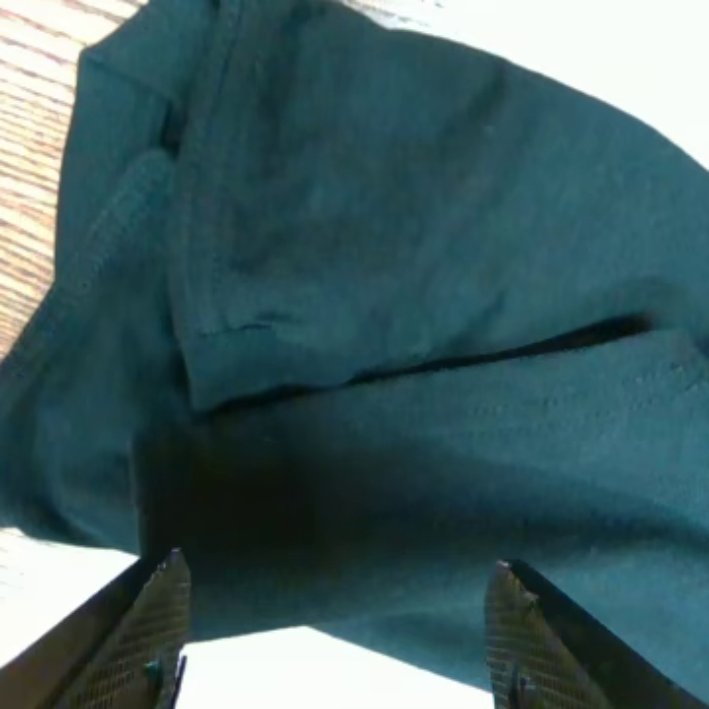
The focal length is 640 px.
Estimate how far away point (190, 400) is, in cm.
20.1
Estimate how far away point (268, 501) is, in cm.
20.2
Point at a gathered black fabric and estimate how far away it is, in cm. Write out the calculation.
Position in the image: (432, 341)
Endpoints: (422, 666), (608, 107)
Size in the image = sqrt((608 - 422)^2 + (666 - 107)^2) = 589 px
Real size: about 19.1 cm
Distance from the camera = focal length * real size / size in the image = 640 * 19.1 / 589 = 20.8 cm
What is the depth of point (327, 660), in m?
0.237
